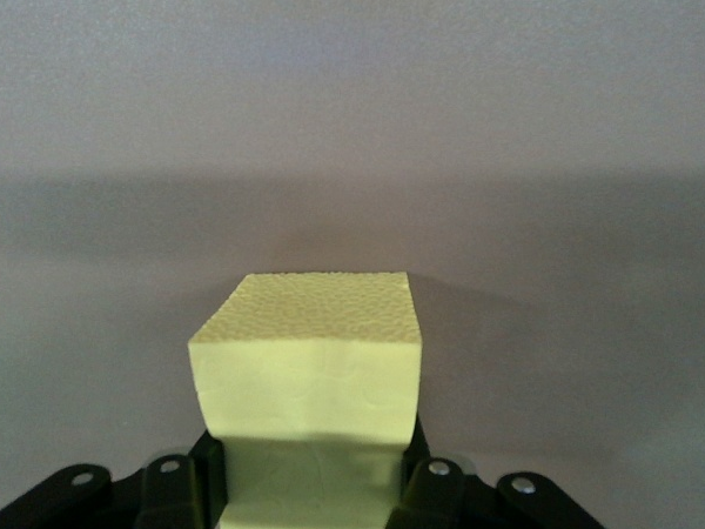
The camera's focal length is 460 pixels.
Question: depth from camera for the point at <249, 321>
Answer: 0.126 metres

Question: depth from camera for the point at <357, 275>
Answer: 0.165 metres

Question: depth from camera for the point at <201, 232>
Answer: 0.166 metres

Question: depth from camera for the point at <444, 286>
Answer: 0.168 metres

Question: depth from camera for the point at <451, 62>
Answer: 0.141 metres

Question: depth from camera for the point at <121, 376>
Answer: 0.191 metres

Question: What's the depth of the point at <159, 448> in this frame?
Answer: 0.204 metres

